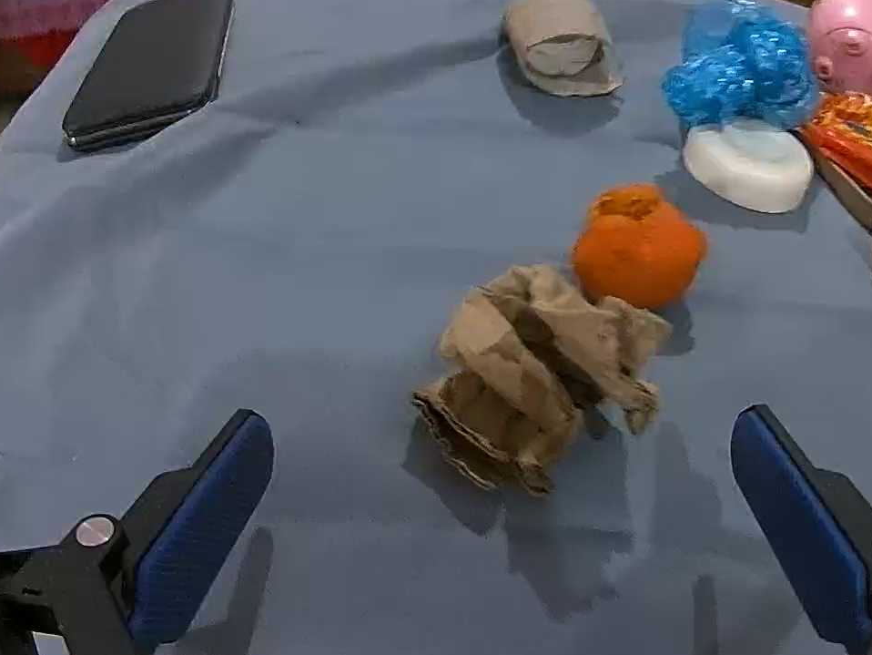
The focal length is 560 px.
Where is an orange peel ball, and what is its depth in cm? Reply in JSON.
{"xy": [639, 247], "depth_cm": 16.0}
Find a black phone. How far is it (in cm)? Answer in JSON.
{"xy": [153, 66], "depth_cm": 23.3}
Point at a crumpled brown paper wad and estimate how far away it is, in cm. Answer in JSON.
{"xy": [541, 373], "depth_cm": 12.0}
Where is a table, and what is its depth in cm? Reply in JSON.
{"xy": [135, 315], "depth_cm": 14.6}
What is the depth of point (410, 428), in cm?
13.5
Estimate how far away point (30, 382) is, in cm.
12.1
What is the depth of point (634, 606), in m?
0.11
